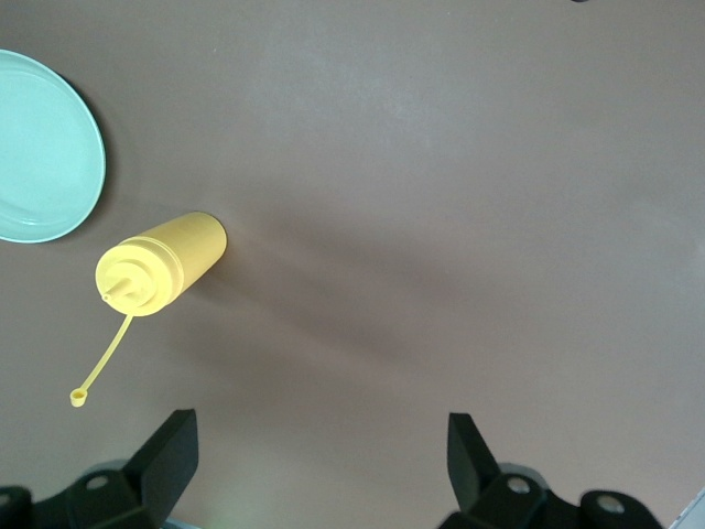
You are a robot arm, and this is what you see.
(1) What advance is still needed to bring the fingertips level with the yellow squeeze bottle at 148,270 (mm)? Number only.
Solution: 180
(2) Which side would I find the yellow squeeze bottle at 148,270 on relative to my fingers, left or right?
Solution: left
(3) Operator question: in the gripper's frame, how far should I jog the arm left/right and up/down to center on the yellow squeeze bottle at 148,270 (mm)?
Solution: left by 152, up by 36
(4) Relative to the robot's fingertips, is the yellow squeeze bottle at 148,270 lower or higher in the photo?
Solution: higher
